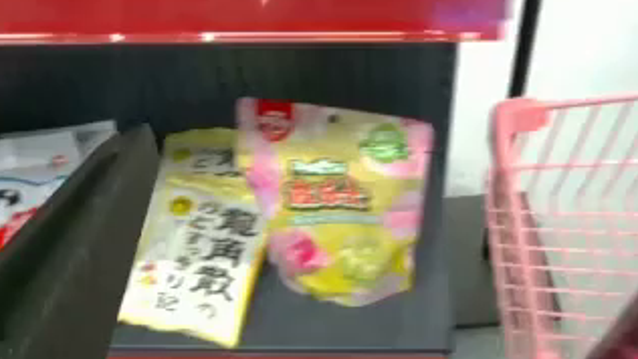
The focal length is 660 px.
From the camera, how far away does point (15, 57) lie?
2.463ft

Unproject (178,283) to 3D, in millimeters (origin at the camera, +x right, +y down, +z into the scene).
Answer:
(-136, 101, 654)

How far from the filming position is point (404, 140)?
54.1cm

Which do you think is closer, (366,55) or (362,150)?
(362,150)

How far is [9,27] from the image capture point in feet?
1.103

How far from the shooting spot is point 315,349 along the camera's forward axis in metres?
0.622

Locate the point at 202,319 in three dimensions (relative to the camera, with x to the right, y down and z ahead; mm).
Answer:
(-110, 133, 635)

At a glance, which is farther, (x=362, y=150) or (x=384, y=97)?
(x=384, y=97)

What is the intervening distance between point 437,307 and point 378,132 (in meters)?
0.199

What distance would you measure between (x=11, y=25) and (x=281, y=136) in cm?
27.1

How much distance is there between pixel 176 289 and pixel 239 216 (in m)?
0.100

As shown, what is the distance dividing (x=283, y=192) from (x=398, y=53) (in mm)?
219

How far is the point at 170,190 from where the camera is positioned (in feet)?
2.382

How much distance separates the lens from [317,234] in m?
0.605

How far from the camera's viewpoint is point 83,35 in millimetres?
334

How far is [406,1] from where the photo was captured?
1.045ft

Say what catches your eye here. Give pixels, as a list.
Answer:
- cart (600,105)
